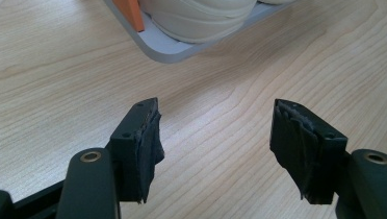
1. The orange post at 130,4 nearer to the lens than the surface at 116,25?
A. Yes
B. No
A
2. The surface at 379,137 nearer to the lens than the surface at 228,152?
A. No
B. Yes
A
3. The surface at 192,1 nearer to the lens than the surface at 80,167?
A. No
B. Yes
A
4. Calculate the distance from the surface at 379,137 to the orange post at 130,4.
A. 102 millimeters
B. 161 millimeters
C. 252 millimeters
D. 396 millimeters
C
5. Range to the surface at 14,51?
A. 72 millimeters
B. 347 millimeters
C. 158 millimeters
C
